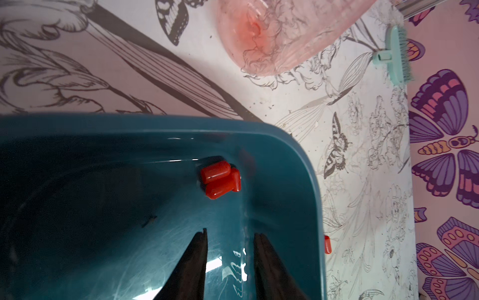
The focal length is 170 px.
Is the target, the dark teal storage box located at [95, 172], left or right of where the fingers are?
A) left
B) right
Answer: A) left
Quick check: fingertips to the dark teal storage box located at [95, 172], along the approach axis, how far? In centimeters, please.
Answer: 1.5cm
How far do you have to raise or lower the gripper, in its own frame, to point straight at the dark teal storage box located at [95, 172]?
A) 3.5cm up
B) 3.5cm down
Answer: A) 3.5cm up
